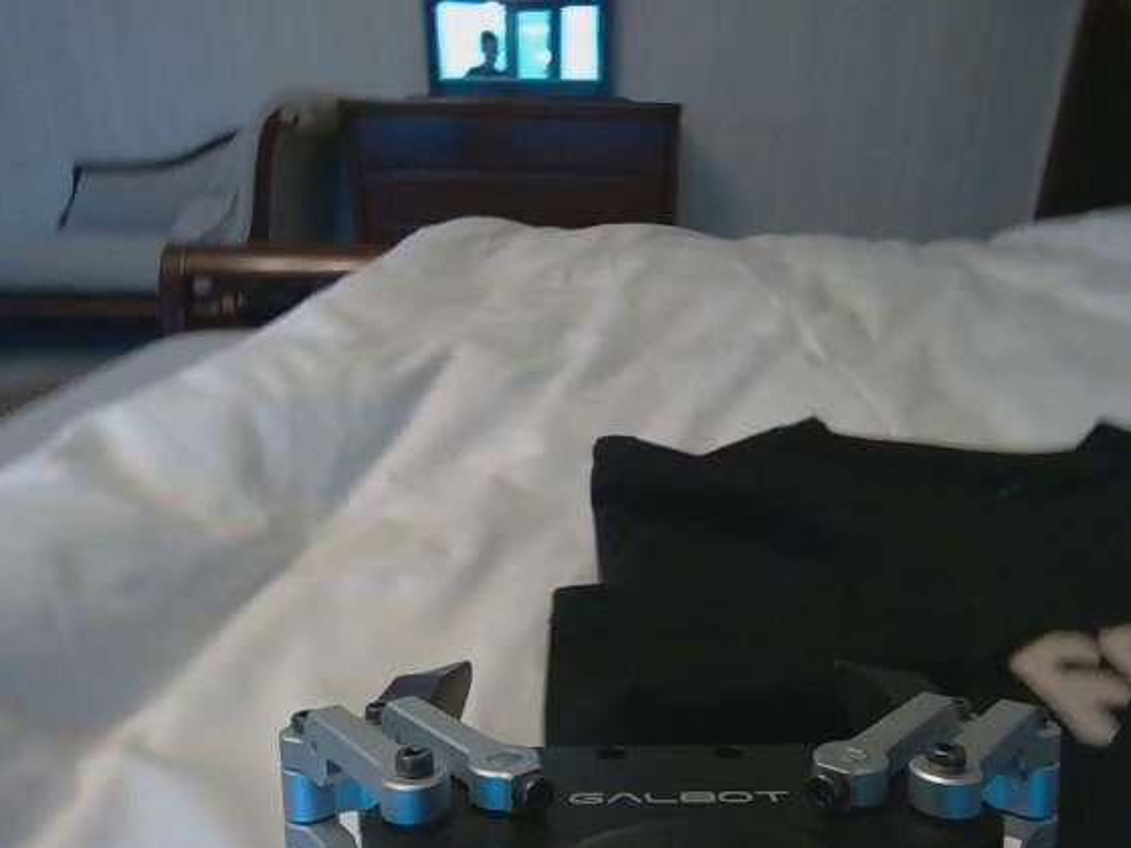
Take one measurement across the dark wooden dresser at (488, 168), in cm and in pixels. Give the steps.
Actual size ≈ 112.0 cm
Edges: (350, 173), (675, 163)
Apparent size = sqrt((675 - 350)^2 + (173 - 163)^2) = 325 px
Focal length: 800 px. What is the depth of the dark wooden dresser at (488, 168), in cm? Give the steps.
Depth = focal length * actual size / apparent size = 800 * 112.0 / 325 = 275.7 cm
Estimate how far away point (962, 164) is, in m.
3.247
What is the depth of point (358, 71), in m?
3.035
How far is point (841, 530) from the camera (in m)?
0.355
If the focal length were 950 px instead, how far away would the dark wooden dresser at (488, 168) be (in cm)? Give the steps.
Depth = focal length * actual size / apparent size = 950 * 112.0 / 325 = 327.4 cm
